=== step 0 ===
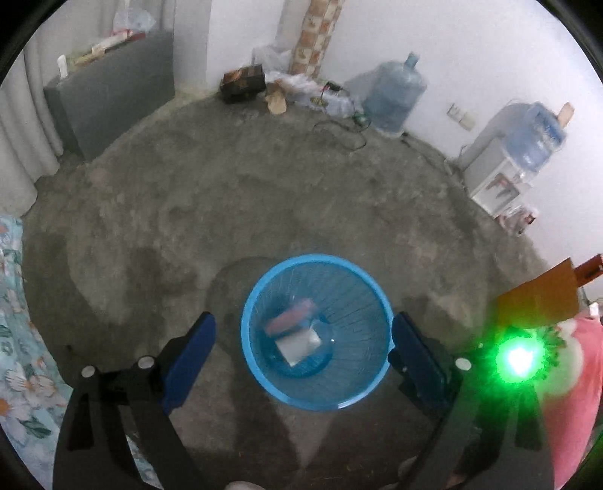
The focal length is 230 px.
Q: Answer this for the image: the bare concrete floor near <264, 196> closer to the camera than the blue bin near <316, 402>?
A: no
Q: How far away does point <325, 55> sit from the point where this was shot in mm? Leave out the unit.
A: 859
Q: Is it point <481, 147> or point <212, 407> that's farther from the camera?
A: point <481, 147>
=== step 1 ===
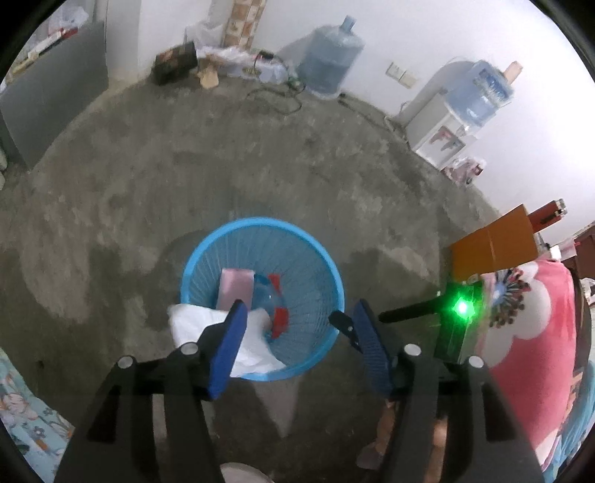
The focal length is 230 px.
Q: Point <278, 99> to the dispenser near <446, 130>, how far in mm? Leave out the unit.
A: 828
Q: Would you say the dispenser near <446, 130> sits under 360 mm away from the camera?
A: no
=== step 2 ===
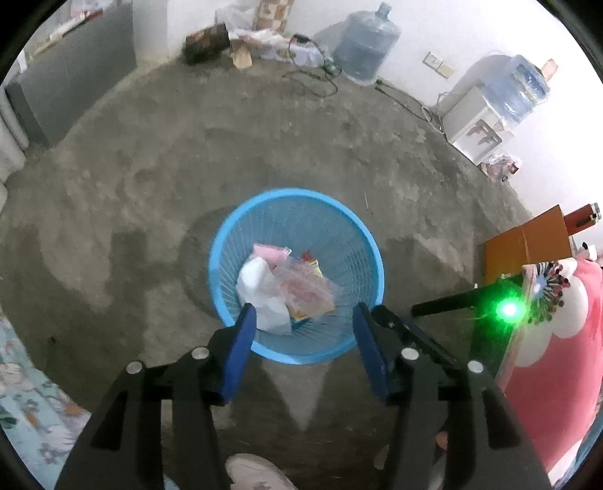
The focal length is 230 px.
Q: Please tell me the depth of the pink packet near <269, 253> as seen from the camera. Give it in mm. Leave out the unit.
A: 427
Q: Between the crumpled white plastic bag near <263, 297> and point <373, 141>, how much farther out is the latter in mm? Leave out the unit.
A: 310
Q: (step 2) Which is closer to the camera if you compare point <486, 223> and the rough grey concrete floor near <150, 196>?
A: rough grey concrete floor near <150, 196>
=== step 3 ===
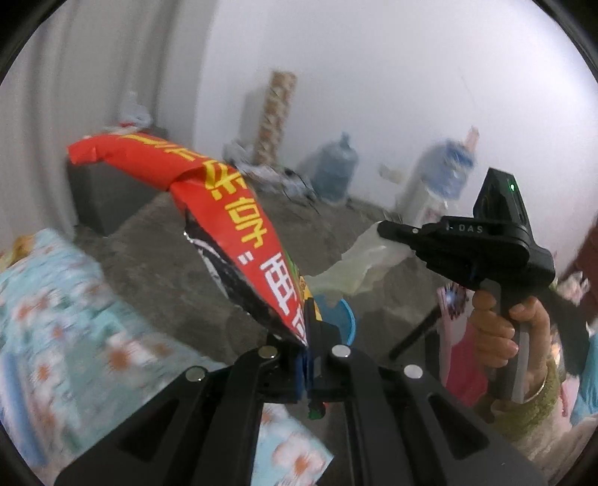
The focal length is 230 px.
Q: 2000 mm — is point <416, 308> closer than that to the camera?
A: yes
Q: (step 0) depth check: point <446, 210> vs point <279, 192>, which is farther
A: point <446, 210>
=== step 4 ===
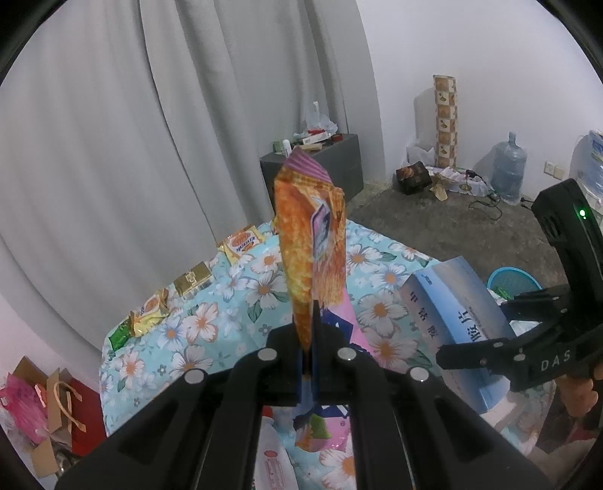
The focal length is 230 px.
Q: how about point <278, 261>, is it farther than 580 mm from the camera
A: no
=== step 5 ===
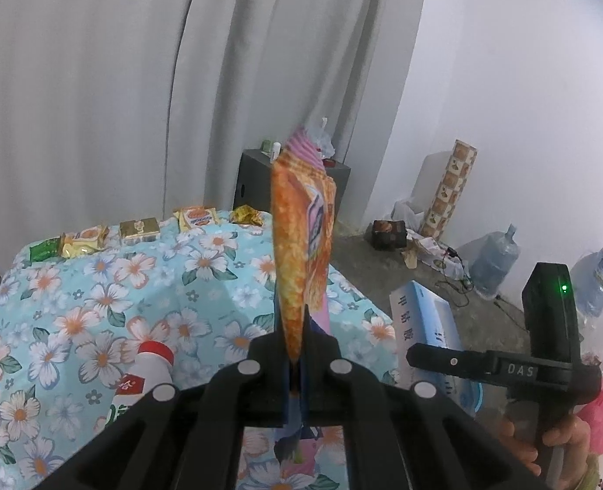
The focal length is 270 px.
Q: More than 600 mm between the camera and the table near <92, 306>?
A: no
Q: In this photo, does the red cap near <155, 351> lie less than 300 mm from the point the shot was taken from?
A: yes
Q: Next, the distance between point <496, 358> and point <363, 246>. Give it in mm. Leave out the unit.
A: 1375
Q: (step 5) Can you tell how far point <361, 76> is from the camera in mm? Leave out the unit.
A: 1315
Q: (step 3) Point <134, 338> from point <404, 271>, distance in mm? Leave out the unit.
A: 1196
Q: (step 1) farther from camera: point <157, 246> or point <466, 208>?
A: point <466, 208>
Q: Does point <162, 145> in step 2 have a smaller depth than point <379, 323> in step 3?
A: yes
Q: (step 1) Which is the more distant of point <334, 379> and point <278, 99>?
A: point <278, 99>
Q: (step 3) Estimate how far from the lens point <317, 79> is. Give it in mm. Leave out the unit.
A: 1147
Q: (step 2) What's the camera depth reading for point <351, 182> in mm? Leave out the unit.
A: 619
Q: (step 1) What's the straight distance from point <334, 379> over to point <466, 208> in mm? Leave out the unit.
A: 1214
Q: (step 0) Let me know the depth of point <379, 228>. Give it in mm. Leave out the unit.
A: 682
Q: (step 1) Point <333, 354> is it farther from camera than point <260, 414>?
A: yes
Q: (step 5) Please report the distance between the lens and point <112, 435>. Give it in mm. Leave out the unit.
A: 42
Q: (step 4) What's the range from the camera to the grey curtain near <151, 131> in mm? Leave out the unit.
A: 681
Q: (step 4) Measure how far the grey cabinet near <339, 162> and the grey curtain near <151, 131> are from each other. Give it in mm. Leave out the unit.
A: 931
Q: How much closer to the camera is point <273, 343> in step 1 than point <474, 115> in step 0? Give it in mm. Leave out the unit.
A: 368
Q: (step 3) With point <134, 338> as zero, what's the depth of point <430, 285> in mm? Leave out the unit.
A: 904
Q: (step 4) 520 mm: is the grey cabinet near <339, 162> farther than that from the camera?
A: yes
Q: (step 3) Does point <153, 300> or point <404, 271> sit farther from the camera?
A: point <404, 271>
